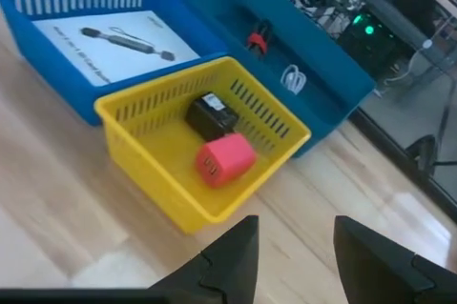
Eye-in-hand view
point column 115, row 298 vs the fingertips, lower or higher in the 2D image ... Lower.
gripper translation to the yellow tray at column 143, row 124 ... Left 4.5 inches; up 0.1 inches; forward 6.3 inches.
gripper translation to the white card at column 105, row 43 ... Left 5.9 inches; up 2.7 inches; forward 7.5 inches.
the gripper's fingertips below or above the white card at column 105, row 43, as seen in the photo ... Below.
